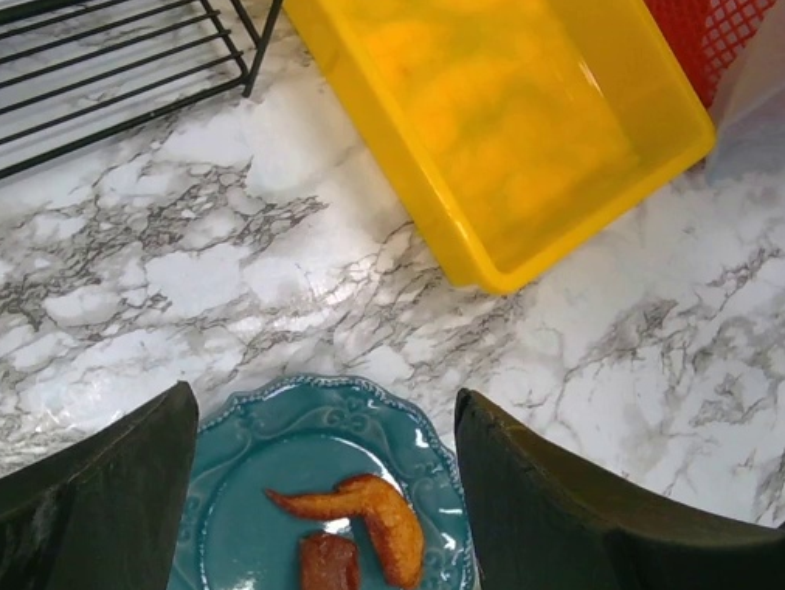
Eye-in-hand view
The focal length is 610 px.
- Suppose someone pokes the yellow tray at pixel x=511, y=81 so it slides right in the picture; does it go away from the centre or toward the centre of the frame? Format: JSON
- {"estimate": "away from the centre"}
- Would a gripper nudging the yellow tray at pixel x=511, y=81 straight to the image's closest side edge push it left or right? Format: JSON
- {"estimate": "right"}
